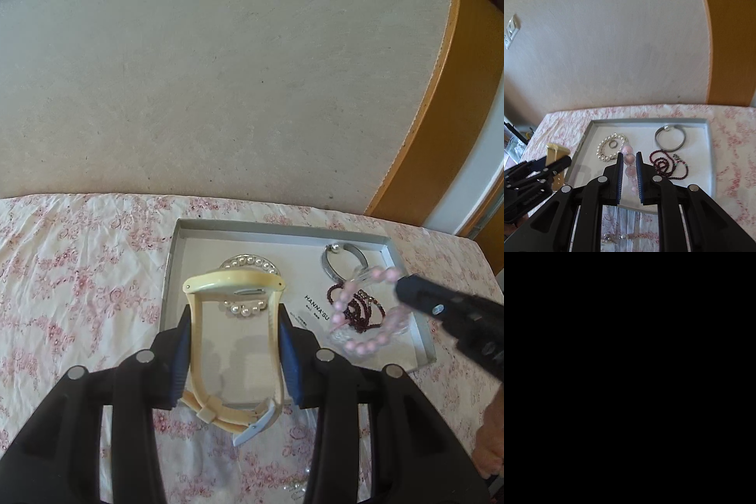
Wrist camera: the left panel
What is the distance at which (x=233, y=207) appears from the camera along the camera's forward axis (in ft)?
1.060

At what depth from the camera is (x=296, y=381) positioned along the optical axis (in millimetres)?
73

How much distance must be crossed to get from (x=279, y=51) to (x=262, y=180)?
0.190 metres

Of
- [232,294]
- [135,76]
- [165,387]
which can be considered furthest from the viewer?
[135,76]

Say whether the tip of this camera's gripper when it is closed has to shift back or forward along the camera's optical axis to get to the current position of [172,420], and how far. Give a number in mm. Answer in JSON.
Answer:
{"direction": "forward", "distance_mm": 23}

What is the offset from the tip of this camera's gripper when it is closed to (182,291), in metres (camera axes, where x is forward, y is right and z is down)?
(0.101, -0.061, 0.004)

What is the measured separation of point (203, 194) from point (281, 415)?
0.307m

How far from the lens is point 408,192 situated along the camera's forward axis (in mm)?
350

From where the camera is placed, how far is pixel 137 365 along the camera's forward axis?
68 millimetres

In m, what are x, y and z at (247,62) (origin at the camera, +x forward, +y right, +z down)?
(0.203, -0.002, -0.211)

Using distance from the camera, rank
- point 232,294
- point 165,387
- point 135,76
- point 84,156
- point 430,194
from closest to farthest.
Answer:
point 165,387 → point 232,294 → point 135,76 → point 84,156 → point 430,194

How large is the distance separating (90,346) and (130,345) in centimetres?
4.1

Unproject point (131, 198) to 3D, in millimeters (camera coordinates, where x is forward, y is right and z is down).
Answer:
(295, -167, -75)

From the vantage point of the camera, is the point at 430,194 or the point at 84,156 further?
the point at 430,194

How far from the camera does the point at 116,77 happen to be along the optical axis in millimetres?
188

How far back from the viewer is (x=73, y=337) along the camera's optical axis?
17.1cm

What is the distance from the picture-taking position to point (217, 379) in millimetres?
185

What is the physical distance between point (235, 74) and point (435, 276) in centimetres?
43.4

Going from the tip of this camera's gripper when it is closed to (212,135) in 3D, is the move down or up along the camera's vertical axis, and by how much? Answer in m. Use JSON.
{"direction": "up", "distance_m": 0.184}

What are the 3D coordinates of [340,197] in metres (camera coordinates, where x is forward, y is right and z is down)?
(0.377, 0.151, -0.092)

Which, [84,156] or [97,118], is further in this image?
[84,156]

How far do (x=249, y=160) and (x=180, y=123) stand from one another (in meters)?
0.105

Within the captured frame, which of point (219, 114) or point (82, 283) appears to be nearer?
point (82, 283)

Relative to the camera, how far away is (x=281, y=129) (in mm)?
278

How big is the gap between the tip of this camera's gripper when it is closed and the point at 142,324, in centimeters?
12.1

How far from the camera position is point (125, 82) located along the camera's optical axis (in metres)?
0.196

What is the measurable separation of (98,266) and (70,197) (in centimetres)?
15.2
